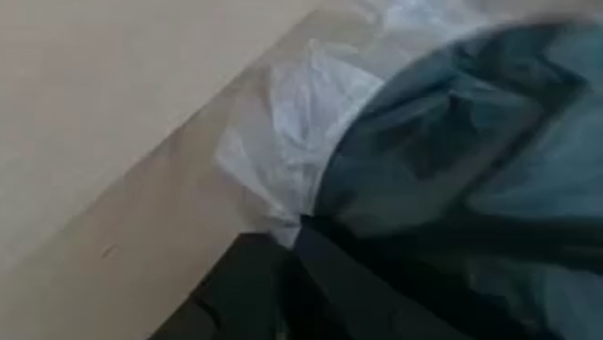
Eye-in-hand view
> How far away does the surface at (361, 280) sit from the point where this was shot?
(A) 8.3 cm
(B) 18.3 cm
(A)
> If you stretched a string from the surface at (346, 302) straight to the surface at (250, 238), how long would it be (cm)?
2.6 cm
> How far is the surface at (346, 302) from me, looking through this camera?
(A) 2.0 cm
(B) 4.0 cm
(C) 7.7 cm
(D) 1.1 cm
(C)
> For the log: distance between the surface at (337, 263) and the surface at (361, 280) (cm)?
0.6 cm
